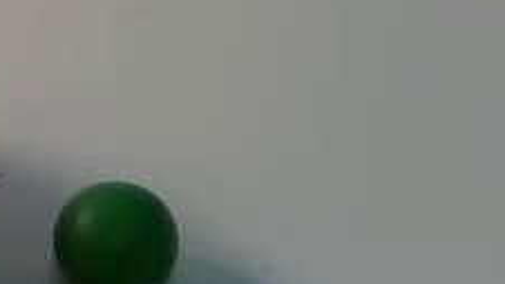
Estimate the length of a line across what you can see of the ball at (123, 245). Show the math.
Physical span ≈ 4.5 cm
Edge pixels: (52, 245), (179, 245)
Apparent span = 179 − 52 = 127 px
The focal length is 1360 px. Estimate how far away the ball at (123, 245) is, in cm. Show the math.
Depth = focal length × physical span / apparent span = 1360 × 4.5 / 127 = 48.2 cm
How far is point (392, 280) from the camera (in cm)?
52.2
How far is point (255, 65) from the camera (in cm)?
60.2
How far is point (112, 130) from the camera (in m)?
0.567
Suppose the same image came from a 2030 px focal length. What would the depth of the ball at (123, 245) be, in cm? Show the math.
Depth = focal length × physical span / apparent span = 2030 × 4.5 / 127 = 71.9 cm
